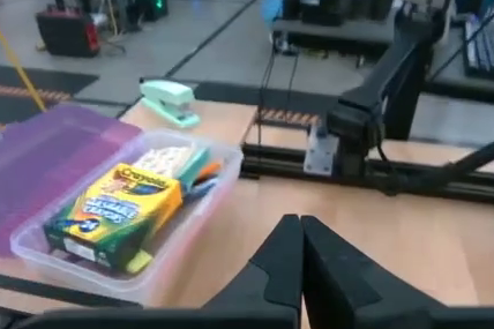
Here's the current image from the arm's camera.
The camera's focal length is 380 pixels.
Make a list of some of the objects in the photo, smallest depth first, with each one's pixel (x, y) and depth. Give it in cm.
1. yellow green crayon box: [109, 225], 30.5 cm
2. clear plastic box: [174, 239], 31.6 cm
3. mint green stapler: [172, 101], 52.7 cm

